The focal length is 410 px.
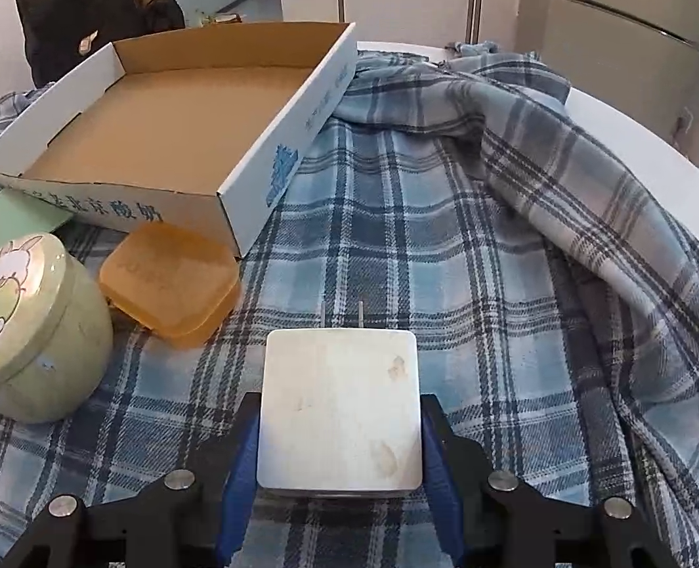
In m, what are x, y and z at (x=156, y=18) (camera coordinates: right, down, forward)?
(-0.663, -0.944, 1.071)

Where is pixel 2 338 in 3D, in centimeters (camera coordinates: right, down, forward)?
(-11.4, 1.7, 9.5)

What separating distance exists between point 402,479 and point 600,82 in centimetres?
128.8

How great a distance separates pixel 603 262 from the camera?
129 millimetres

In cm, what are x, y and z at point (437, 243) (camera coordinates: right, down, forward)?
(3.9, -1.8, 17.4)

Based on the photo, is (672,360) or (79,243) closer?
(672,360)

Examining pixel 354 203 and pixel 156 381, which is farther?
pixel 354 203

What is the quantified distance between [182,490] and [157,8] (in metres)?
1.544

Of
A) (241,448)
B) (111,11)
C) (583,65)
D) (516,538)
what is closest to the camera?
(516,538)

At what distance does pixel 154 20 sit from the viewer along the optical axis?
107.3 cm

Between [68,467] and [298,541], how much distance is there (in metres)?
0.093

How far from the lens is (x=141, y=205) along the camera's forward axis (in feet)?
0.521

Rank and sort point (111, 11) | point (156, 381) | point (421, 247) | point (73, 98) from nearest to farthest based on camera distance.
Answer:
point (156, 381)
point (421, 247)
point (73, 98)
point (111, 11)

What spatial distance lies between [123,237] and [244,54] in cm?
18.1

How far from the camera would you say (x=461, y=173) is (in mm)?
199

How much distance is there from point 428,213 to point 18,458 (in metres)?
0.216

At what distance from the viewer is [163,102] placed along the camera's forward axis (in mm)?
266

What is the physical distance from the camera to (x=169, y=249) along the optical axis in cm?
15.6

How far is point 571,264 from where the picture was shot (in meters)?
0.160

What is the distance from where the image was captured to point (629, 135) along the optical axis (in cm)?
25.4

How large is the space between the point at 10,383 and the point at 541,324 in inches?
7.78

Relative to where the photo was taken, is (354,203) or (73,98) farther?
(73,98)

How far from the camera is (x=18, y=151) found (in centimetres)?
22.4
